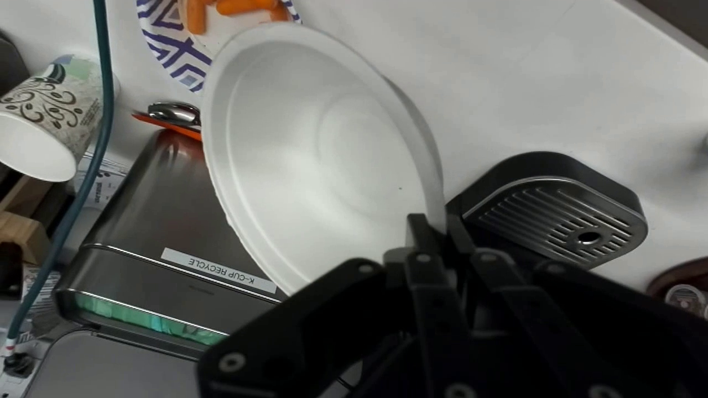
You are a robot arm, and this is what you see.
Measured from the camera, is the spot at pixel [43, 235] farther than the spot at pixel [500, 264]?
Yep
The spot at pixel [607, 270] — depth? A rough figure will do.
Roughly 23 in
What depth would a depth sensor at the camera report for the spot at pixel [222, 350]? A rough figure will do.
Roughly 3 in
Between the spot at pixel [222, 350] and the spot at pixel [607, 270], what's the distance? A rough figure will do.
Roughly 25 in
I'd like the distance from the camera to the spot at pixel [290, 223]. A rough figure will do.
Roughly 9 in
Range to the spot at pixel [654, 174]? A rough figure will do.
Roughly 17 in
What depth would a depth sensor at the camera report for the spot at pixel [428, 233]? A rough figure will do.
Roughly 6 in
